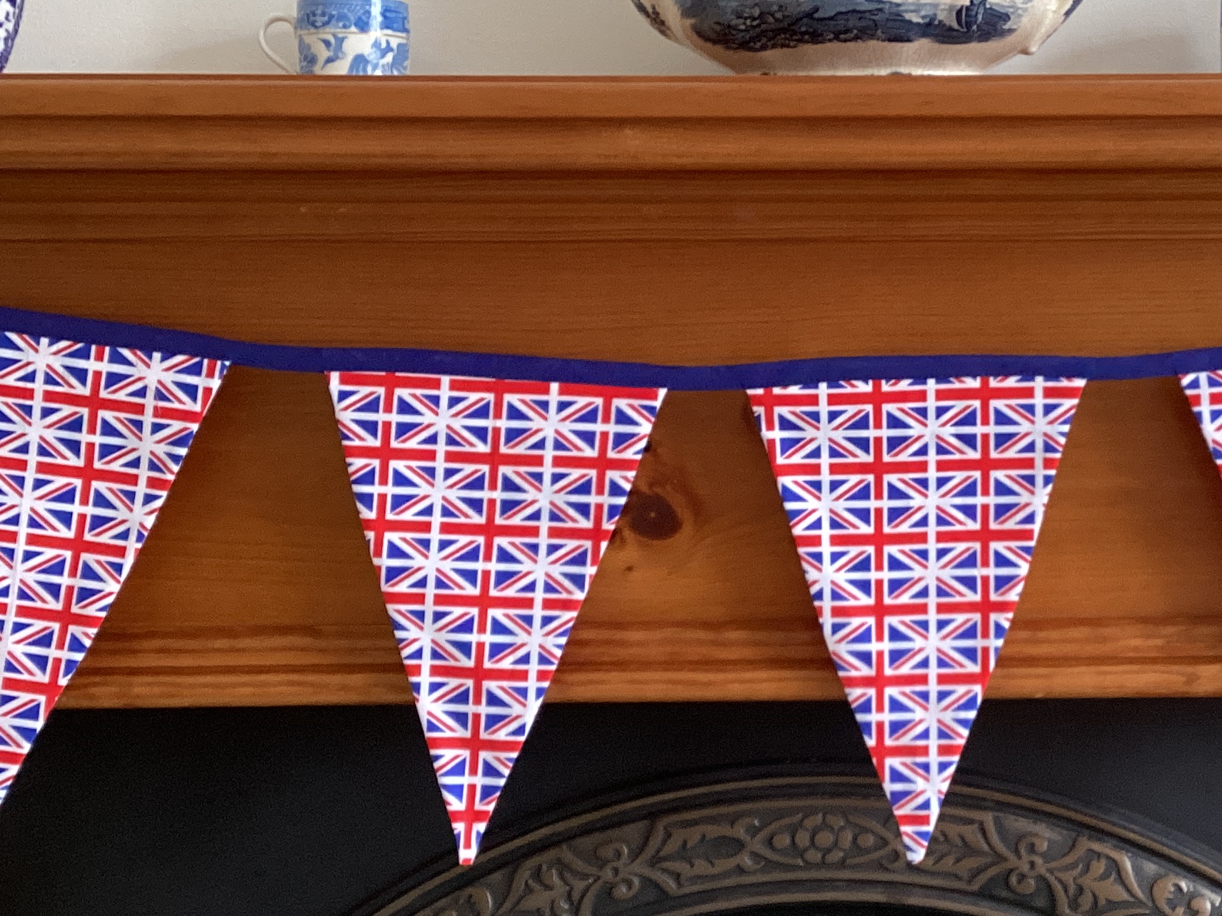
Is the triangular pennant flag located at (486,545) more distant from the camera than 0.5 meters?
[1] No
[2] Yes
[2] Yes
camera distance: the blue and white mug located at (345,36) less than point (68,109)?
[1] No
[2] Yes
[1] No
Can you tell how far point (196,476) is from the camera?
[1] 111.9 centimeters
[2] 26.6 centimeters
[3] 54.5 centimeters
[1] 111.9 centimeters
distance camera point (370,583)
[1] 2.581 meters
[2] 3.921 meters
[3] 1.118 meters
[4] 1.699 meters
[3] 1.118 meters
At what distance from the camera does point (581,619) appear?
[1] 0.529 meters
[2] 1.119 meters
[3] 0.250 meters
[2] 1.119 meters
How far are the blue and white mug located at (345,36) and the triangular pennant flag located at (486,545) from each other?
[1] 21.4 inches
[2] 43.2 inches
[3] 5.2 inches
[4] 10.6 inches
[4] 10.6 inches
